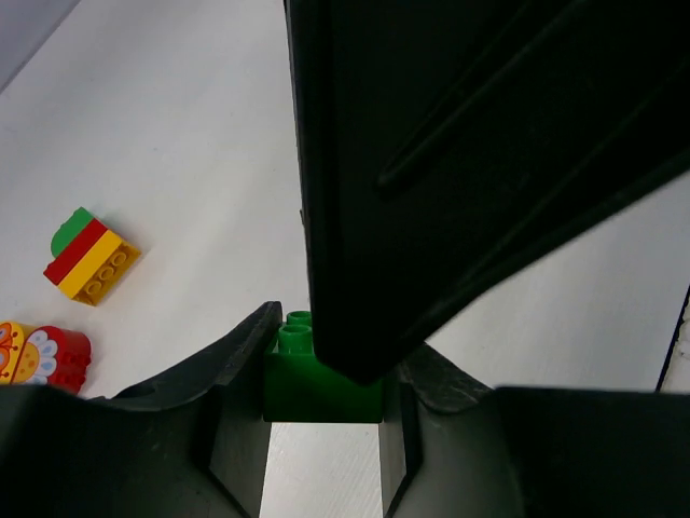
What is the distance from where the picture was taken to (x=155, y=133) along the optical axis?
0.427m

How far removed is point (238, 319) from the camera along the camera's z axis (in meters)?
0.356

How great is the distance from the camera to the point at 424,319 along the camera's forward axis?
0.064m

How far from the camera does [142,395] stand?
0.069 m

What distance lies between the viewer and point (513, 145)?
0.173 feet

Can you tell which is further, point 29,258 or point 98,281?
point 29,258

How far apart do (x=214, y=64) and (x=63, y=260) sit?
250 millimetres

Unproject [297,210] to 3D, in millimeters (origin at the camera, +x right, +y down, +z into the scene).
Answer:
(-39, -49, 381)

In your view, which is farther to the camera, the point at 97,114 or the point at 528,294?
the point at 97,114

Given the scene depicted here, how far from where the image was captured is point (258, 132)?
1.351 feet

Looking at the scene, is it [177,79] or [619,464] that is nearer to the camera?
[619,464]

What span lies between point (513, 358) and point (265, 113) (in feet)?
1.045

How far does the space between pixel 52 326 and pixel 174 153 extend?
7.53 inches

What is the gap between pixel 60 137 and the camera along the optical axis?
0.441m

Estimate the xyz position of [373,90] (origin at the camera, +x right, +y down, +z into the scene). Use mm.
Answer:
(4, -20, 49)

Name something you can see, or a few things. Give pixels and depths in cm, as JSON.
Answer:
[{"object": "green brick", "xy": [321, 384], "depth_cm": 10.9}]

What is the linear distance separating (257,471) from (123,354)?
30.4cm

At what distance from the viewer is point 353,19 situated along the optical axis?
0.148 feet
